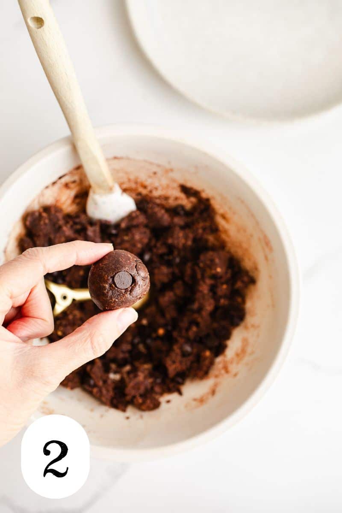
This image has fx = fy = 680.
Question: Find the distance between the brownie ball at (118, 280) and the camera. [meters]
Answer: About 0.347 m.

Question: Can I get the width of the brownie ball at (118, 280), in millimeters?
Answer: 32 mm, roughly.

